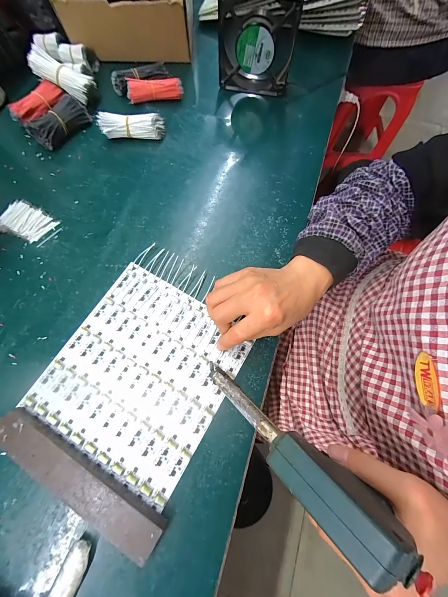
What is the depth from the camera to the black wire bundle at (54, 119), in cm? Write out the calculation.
Edge pixels: (36, 141), (83, 105)
Physical span across the view ~ 9.7 cm
Span in the image = sqrt((83 - 36)**2 + (141 - 105)**2) = 59 px
Focal length ~ 240 px
Distance from the camera = focal length * physical span / span in the image = 240 * 9.7 / 59 = 39.5 cm
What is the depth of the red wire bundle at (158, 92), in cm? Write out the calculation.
Edge pixels: (127, 91), (183, 90)
Physical span across the view ~ 9.9 cm
Span in the image = sqrt((183 - 127)**2 + (91 - 90)**2) = 56 px
Distance from the camera = focal length * physical span / span in the image = 240 * 9.9 / 56 = 42.4 cm
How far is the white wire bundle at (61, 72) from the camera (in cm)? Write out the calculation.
Edge pixels: (27, 54), (93, 94)
Physical span across the view ~ 12.8 cm
Span in the image = sqrt((93 - 27)**2 + (94 - 54)**2) = 77 px
Distance from the camera = focal length * physical span / span in the image = 240 * 12.8 / 77 = 39.9 cm
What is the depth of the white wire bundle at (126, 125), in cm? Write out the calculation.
Edge pixels: (97, 125), (165, 126)
Physical span across the view ~ 11.1 cm
Span in the image = sqrt((165 - 97)**2 + (126 - 125)**2) = 68 px
Distance from the camera = focal length * physical span / span in the image = 240 * 11.1 / 68 = 39.2 cm
